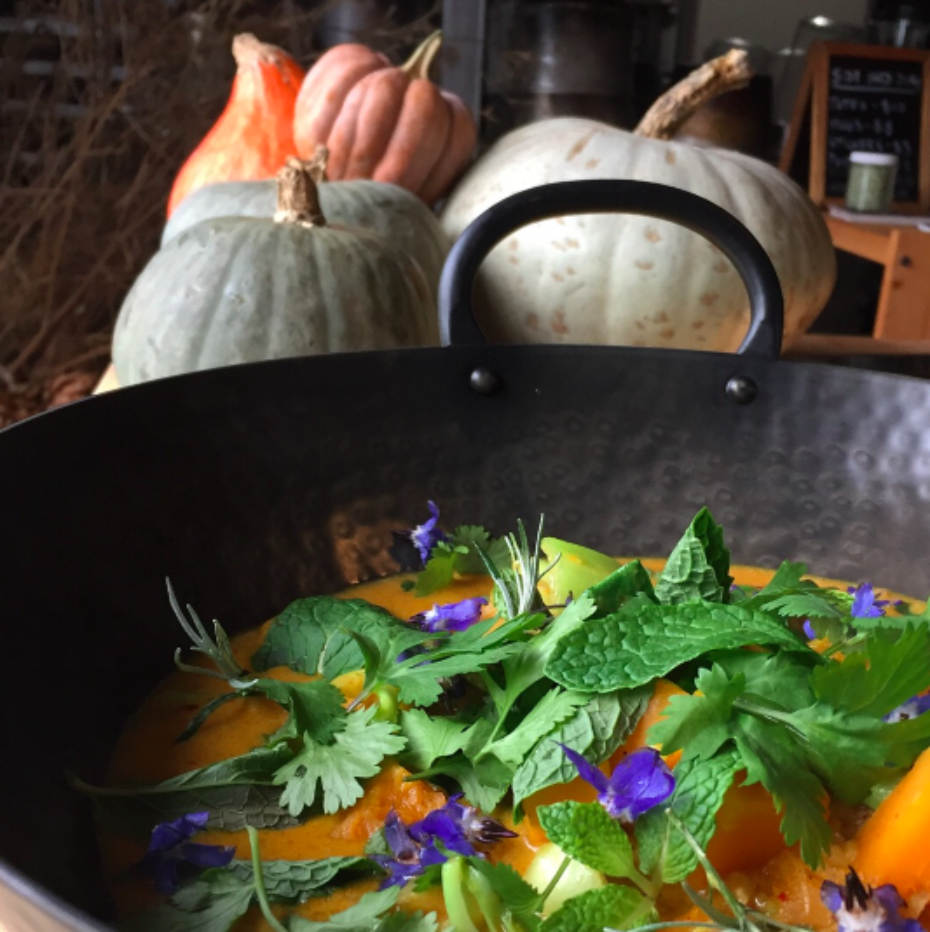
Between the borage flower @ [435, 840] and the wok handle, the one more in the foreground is the borage flower.
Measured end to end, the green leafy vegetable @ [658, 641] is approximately 57 mm.
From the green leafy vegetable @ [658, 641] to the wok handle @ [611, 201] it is 182 mm.
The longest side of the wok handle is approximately 100 mm.
